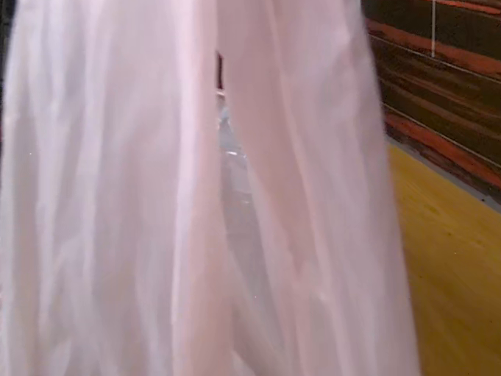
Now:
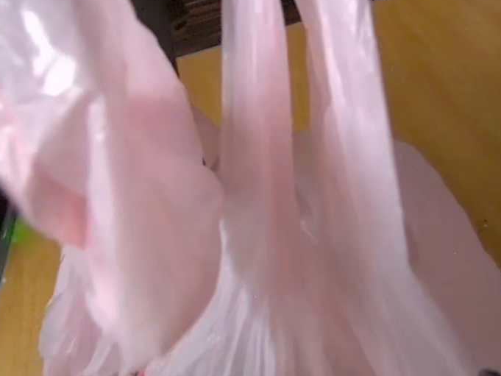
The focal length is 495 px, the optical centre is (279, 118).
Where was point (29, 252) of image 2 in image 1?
out of view
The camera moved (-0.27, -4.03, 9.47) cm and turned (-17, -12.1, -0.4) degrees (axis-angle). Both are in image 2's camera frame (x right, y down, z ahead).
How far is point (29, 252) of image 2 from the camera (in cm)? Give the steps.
Match in image 1: out of view, so can't triangulate
Depth ≈ 48.5 cm
